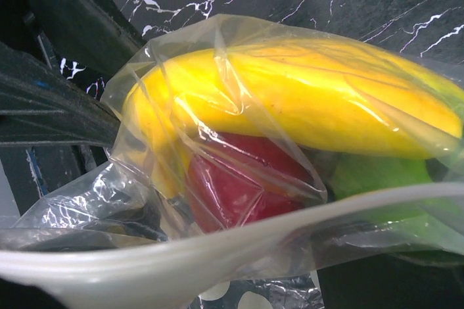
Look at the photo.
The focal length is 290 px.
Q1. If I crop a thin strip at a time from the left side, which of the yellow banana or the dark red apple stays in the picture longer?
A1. the yellow banana

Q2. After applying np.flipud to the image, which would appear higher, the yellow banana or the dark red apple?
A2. the dark red apple

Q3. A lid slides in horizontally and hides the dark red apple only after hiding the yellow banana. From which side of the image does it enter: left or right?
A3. right

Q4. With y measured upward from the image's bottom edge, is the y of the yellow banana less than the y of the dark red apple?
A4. no

